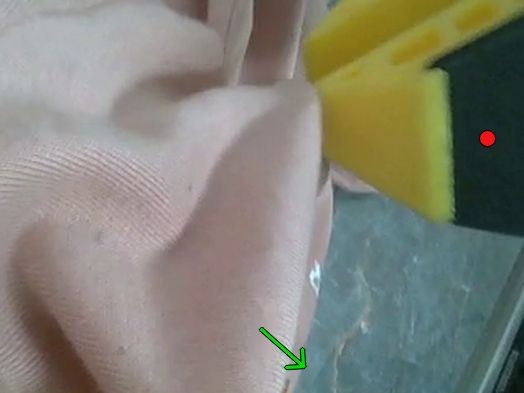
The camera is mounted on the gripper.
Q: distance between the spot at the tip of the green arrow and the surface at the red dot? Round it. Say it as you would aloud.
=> Nineteen centimetres
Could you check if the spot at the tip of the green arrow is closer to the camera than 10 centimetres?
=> No
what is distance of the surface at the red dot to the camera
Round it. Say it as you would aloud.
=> Thirteen centimetres
